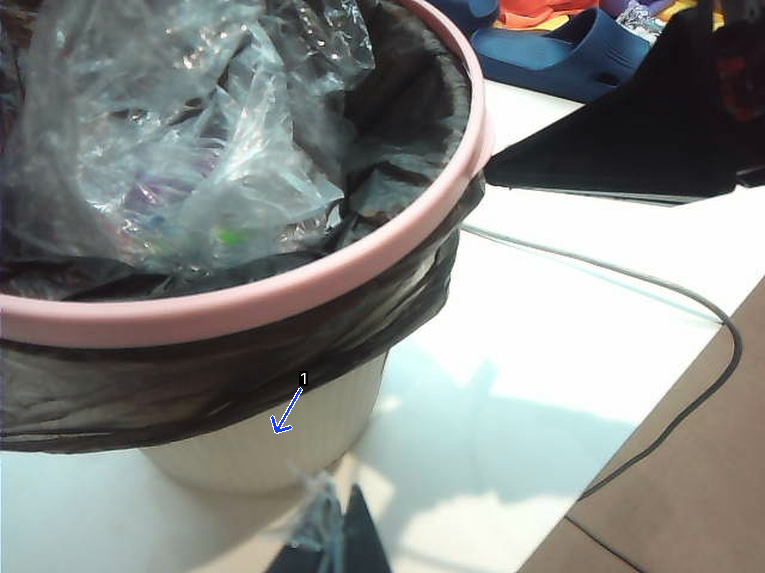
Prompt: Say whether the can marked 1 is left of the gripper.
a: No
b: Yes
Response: b

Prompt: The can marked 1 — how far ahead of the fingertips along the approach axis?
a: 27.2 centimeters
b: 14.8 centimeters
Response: b

